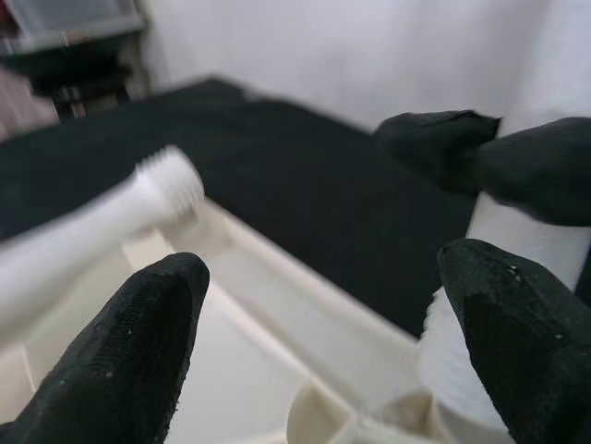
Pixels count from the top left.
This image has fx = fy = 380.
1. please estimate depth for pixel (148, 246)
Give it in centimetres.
Estimated at 28.9 cm.
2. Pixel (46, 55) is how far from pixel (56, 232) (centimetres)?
About 87.8 cm.
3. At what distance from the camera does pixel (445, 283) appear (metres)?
Around 0.097 m.
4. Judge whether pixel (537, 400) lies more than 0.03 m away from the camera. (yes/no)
Yes
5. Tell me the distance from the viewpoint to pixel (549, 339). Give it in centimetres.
I'd say 6.2 cm.
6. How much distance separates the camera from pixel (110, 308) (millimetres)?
Around 69 mm.
